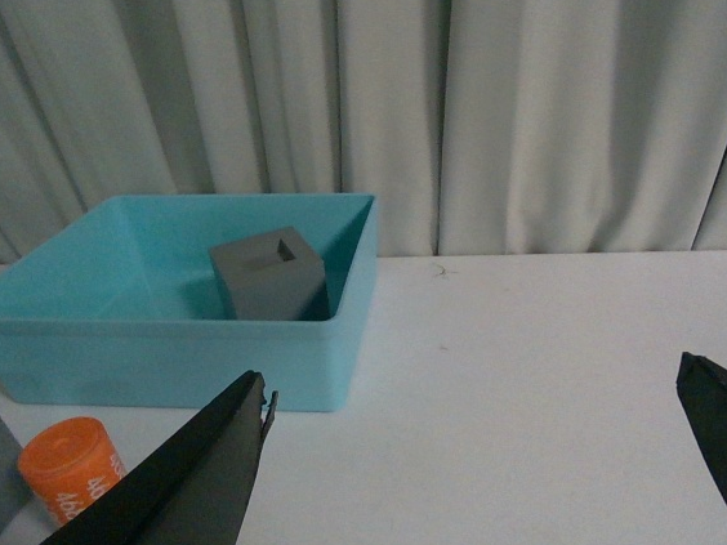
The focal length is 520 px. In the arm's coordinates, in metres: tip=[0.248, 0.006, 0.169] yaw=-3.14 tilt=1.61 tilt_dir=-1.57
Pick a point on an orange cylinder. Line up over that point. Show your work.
Orange cylinder: at (68, 465)
Where the gripper would land: below the picture
Offset right in the picture ≈ -0.217 m
Offset up in the picture ≈ 0.131 m
Picture right, in the arm's axes = (cos(yaw), sin(yaw)) = (cos(-3.14), sin(-3.14)) = (-1.000, -0.002)
Picture up, in the arm's axes = (-sin(yaw), cos(yaw)) = (0.002, -1.000)
Move = offset right · picture right + offset up · picture up = -0.217 · (-1.000, -0.002) + 0.131 · (0.002, -1.000) = (0.217, -0.131) m
New position = tip + move = (0.248, 0.006) + (0.217, -0.131) = (0.465, -0.125) m
Length of the move = √(0.217² + (-0.131)²) = 0.253 m
Lined up already (within 0.02 m)? 0.253 ≥ 0.02, so no
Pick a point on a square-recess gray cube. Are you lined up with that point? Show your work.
Square-recess gray cube: at (270, 272)
Where the gripper would land: below the picture
Offset right in the picture ≈ -0.144 m
Offset up in the picture ≈ 0.338 m
Picture right, in the arm's axes = (cos(yaw), sin(yaw)) = (cos(-3.14), sin(-3.14)) = (-1.000, -0.002)
Picture up, in the arm's axes = (-sin(yaw), cos(yaw)) = (0.002, -1.000)
Move = offset right · picture right + offset up · picture up = -0.144 · (-1.000, -0.002) + 0.338 · (0.002, -1.000) = (0.145, -0.338) m
New position = tip + move = (0.248, 0.006) + (0.145, -0.338) = (0.393, -0.332) m
Length of the move = √(0.145² + (-0.338)²) = 0.368 m
Lined up (within 0.02 m)? 0.368 ≥ 0.02, so no
